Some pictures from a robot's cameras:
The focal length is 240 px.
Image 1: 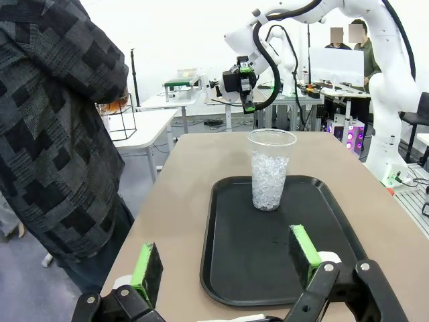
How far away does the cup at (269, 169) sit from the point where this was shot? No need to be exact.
0.42 meters
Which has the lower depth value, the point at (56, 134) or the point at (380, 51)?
the point at (56, 134)
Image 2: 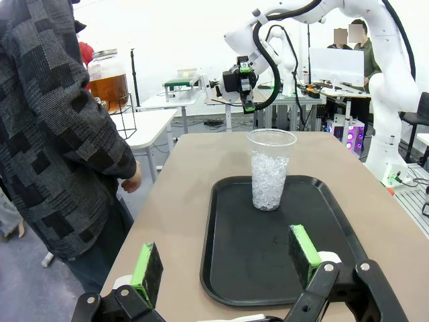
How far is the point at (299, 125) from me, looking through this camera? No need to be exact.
2.59 meters
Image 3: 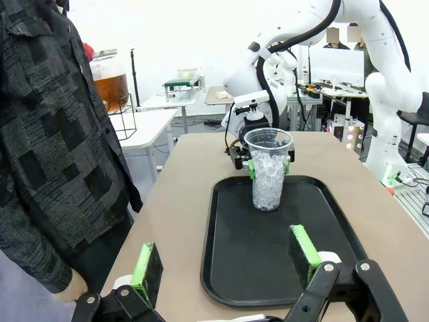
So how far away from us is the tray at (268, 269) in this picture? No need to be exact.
0.34 meters
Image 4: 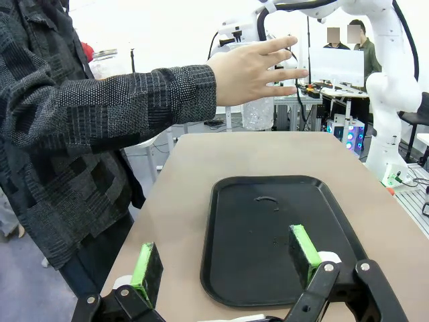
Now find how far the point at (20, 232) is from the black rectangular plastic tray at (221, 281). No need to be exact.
2.04 meters
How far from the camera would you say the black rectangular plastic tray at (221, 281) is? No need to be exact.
0.33 meters
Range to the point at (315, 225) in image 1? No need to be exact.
0.42 meters
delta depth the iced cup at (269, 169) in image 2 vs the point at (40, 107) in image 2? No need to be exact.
0.12 meters
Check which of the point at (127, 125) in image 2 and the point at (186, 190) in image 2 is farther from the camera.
the point at (127, 125) in image 2
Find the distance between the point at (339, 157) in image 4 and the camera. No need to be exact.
0.67 meters
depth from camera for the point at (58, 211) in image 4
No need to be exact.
0.35 meters
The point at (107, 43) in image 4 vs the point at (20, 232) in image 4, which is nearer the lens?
the point at (20, 232) in image 4
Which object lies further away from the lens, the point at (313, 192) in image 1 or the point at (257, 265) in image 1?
the point at (313, 192) in image 1
